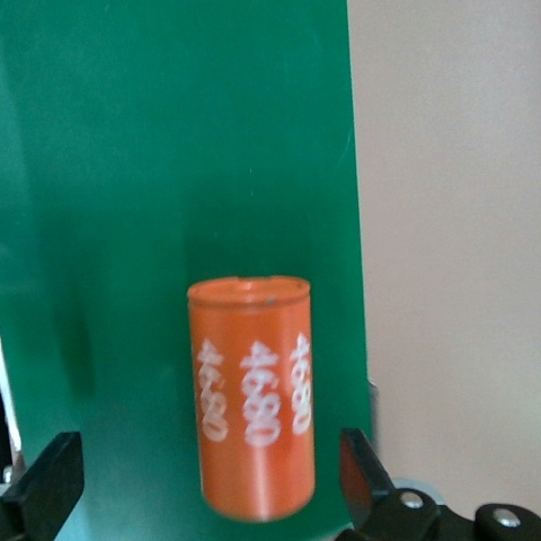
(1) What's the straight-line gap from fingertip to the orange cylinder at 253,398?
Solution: 33 mm
